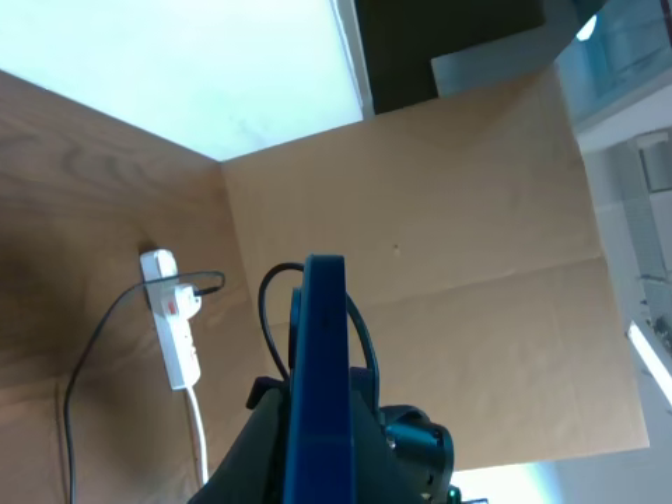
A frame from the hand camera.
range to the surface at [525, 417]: 994 millimetres
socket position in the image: [177, 336]
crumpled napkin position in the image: Can't see any crumpled napkin
